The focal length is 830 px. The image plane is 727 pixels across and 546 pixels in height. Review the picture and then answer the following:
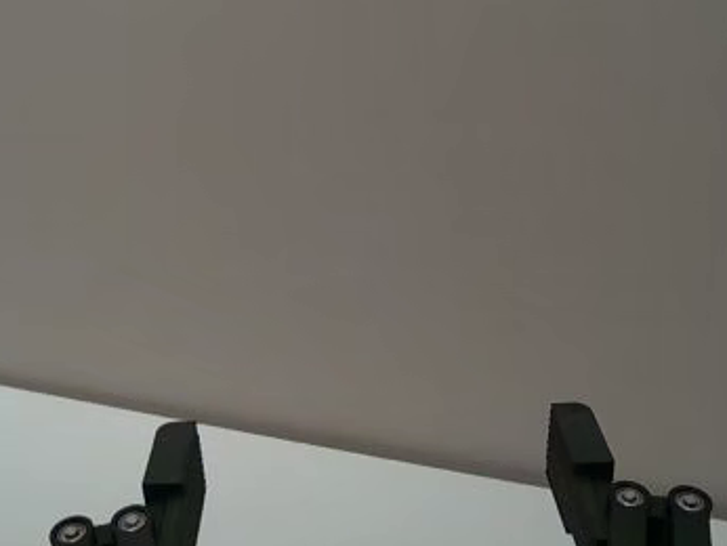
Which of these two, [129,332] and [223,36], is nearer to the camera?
[223,36]

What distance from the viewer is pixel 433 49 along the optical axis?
1.145 feet

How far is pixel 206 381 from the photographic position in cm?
46.9

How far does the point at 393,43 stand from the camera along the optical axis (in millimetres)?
353

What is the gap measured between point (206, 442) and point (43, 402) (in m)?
0.101

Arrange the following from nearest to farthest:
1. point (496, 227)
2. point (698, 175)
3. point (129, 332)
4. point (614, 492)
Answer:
point (614, 492) → point (698, 175) → point (496, 227) → point (129, 332)

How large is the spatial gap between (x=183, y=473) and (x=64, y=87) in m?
0.313

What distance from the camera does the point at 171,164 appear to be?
41.3cm

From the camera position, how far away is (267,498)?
0.419m

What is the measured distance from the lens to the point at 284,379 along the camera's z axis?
1.487ft

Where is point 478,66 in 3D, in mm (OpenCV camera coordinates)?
(48, -88, 347)

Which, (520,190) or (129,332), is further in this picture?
(129,332)

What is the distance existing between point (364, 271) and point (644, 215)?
134 mm

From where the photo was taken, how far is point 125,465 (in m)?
0.435

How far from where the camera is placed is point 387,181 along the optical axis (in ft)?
1.259

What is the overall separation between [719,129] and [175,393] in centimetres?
31.9

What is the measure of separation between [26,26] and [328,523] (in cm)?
28.6

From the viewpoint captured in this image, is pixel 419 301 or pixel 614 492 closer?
pixel 614 492

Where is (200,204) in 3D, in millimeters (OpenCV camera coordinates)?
(-83, -35, 419)

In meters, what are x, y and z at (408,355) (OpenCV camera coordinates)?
(0.023, 0.042, 0.425)

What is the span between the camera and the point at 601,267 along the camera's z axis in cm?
37.3

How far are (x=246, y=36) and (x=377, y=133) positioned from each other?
0.074 meters

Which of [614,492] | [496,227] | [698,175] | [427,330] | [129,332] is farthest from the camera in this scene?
[129,332]
